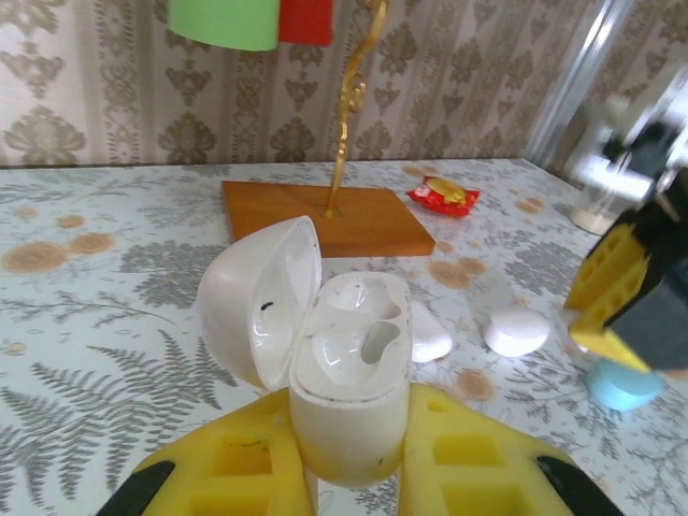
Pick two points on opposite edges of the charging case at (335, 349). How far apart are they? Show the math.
Actual size ≈ 4.4 cm
Endpoints: (242, 240), (404, 430)
Apparent size = √((404 − 242)² + (430 − 240)²) = 250 px
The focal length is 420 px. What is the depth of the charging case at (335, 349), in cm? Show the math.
Depth = focal length × actual size ÷ apparent size = 420 × 4.4 ÷ 250 = 7.4 cm
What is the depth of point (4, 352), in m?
0.25
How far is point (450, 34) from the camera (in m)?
0.62
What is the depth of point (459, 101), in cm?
70.4
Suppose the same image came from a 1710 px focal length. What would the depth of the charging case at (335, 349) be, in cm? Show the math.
Depth = focal length × actual size ÷ apparent size = 1710 × 4.4 ÷ 250 = 30.1 cm
